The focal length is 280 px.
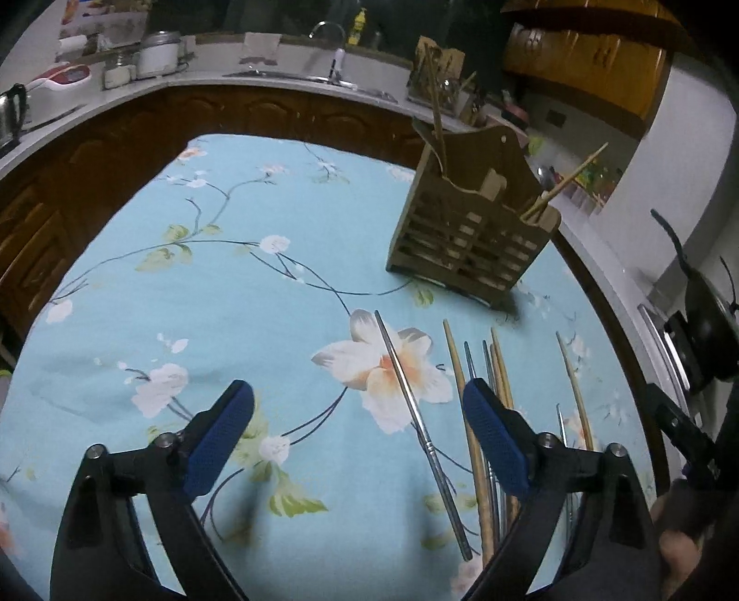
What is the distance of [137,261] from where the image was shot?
0.708 feet

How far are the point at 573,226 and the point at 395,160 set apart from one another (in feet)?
2.795

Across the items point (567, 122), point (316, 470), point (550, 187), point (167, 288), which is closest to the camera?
point (316, 470)

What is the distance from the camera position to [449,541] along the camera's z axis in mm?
136

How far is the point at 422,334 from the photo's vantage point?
0.253m

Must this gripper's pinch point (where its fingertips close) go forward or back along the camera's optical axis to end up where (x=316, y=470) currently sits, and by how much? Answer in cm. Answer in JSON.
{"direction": "forward", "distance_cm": 2.5}

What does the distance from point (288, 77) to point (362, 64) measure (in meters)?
0.425

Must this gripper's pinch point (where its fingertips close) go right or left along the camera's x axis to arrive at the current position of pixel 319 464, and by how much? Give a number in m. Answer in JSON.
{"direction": "left", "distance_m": 0.022}

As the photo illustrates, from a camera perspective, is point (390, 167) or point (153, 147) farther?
point (153, 147)

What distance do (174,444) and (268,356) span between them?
136mm

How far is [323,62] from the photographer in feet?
3.893

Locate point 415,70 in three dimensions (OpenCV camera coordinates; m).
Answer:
(0.312, -1.211, 1.095)

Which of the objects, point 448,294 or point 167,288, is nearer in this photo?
point 167,288

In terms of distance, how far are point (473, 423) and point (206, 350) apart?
0.179 m

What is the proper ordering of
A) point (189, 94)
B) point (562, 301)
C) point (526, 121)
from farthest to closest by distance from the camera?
point (526, 121) > point (189, 94) > point (562, 301)

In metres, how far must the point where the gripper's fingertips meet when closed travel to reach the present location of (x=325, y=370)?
0.079

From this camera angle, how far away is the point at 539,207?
0.241 m

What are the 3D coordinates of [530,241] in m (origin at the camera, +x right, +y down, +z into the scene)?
(0.173, -0.062, 0.241)

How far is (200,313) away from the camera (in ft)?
0.670

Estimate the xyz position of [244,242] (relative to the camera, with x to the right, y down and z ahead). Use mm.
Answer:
(-114, -63, 271)

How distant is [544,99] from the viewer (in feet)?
3.695

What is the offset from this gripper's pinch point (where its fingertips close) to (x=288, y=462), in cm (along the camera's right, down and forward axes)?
(-4.1, 6.4, 2.4)

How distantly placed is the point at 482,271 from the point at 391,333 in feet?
0.410

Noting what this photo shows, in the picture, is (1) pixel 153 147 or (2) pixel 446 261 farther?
(1) pixel 153 147

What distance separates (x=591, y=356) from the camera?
310 millimetres

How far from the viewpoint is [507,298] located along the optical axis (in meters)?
0.331

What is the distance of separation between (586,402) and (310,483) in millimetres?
328
